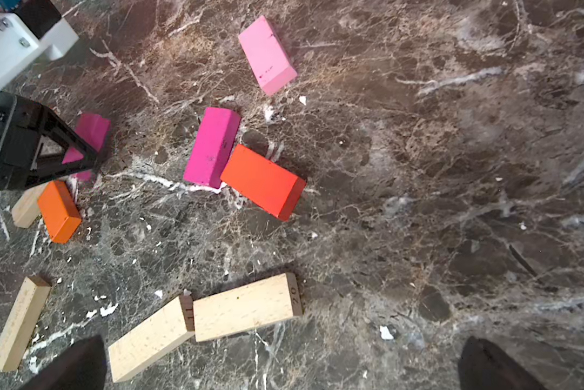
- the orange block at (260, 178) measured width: 29 mm
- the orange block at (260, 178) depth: 260 mm
